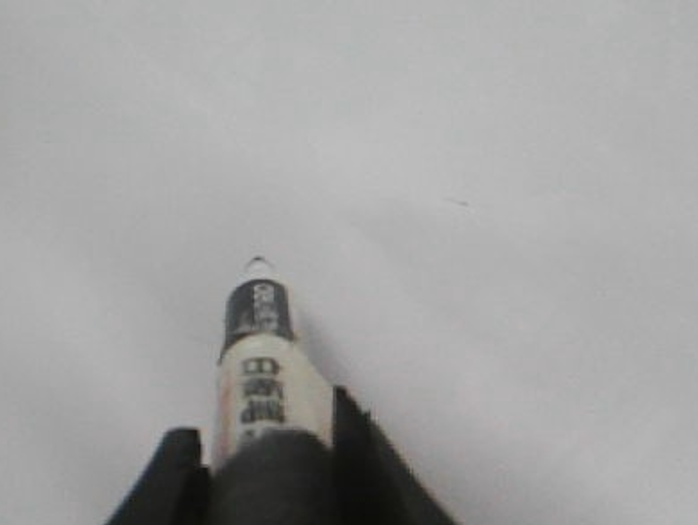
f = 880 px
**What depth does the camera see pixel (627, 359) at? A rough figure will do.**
22 cm

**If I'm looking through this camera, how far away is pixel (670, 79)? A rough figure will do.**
21 cm

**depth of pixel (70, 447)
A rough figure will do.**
37 cm

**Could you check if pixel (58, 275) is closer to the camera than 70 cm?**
yes

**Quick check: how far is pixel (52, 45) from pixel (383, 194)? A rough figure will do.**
16 cm

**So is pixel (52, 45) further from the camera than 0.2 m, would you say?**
yes

